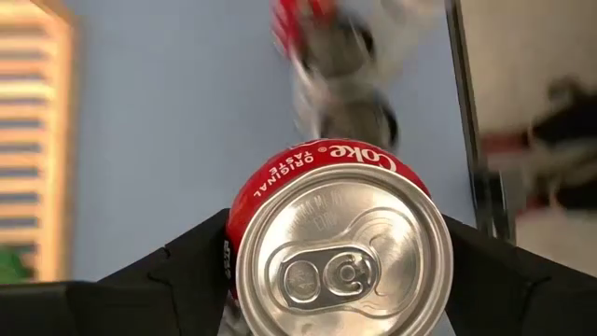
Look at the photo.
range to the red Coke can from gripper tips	3.8 centimetres
